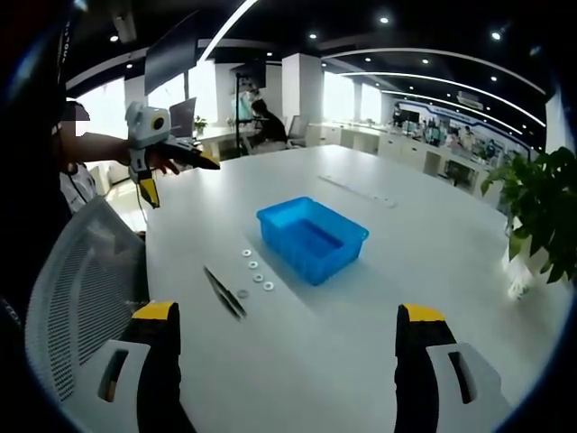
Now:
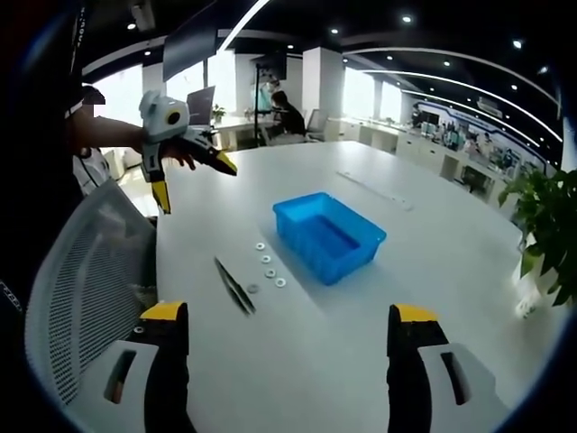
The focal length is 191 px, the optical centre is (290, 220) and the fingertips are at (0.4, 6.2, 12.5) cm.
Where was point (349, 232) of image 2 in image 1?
[333, 233]
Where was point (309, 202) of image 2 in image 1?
[292, 207]
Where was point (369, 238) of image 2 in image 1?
[352, 237]
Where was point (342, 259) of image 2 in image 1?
[326, 259]
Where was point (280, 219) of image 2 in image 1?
[265, 225]
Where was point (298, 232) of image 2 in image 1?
[283, 236]
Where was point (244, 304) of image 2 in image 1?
[235, 308]
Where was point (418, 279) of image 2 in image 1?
[405, 273]
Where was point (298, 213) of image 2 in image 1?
[282, 218]
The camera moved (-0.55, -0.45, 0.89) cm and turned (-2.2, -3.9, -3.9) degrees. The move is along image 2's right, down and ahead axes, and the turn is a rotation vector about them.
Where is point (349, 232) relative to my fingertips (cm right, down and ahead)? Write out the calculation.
In image 1: (333, 233)
Lens distortion: small
Without the rotation = (333, 233) rotated by (2.2, 3.9, 3.9) degrees = (346, 229)
Shift in x = 346 - 349 = -3 px, too small to triangulate
Depth ≈ 33.9 cm
Right of the camera ≈ 10.8 cm
Down from the camera ≈ 2.2 cm
From the fingertips = (right, down, depth) - fingertips = (10.8, 2.2, 33.9) - (0.4, 6.2, 12.5) = (10.4, -4.0, 21.4) cm
Between the fingers? no
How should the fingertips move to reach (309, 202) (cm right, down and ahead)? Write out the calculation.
In image 1: (292, 207)
Lens distortion: small
Without the rotation = (292, 207) rotated by (2.2, 3.9, 3.9) degrees = (306, 200)
Shift in x = 306 - 309 = -3 px, too small to triangulate
Depth ≈ 37.1 cm
Right of the camera = (x - centre x) * depth / focal length = (309 - 290) * 37.1 / 191 = 3.7 cm
Down from the camera = (y - centre y) * depth / focal length = (202 - 220) * 37.1 / 191 = -3.5 cm
From the fingertips = (right, down, depth) - fingertips = (3.7, -3.5, 37.1) - (0.4, 6.2, 12.5) = (3.3, -9.7, 24.6) cm
Between the fingers? no
